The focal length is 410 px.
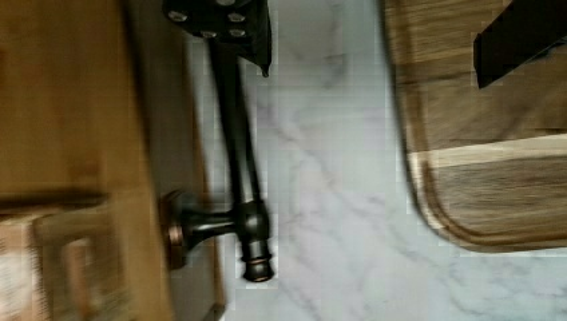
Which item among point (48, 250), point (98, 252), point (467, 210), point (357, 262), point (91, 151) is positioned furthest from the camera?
point (357, 262)

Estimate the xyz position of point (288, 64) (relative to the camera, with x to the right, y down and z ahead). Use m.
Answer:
(-0.001, -0.080, 0.359)

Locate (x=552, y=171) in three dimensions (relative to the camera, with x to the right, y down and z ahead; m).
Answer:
(0.211, 0.013, 0.331)

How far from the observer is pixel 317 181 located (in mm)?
360

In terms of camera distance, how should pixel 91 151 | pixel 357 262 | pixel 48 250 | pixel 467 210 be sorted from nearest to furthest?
1. pixel 48 250
2. pixel 91 151
3. pixel 467 210
4. pixel 357 262

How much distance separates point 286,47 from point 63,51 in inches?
7.03

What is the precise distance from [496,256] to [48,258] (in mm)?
330

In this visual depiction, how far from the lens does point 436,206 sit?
33.8cm

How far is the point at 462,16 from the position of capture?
1.095 feet

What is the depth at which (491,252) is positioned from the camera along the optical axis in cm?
33.7

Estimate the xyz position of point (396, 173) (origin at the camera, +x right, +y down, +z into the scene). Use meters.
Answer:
(0.092, 0.015, 0.354)

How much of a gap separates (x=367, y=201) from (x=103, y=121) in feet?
0.72

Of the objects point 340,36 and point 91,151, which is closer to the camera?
point 91,151

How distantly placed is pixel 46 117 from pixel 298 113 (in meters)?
0.19

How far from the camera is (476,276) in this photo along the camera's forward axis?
35.2cm

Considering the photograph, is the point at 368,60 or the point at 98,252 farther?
the point at 368,60

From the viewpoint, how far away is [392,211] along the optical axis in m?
0.35

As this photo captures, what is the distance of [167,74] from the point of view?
303 millimetres

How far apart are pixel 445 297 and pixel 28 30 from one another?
0.36 metres

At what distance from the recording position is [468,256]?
13.86 inches

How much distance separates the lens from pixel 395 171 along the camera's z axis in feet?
1.16

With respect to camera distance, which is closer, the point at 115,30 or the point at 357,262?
the point at 115,30
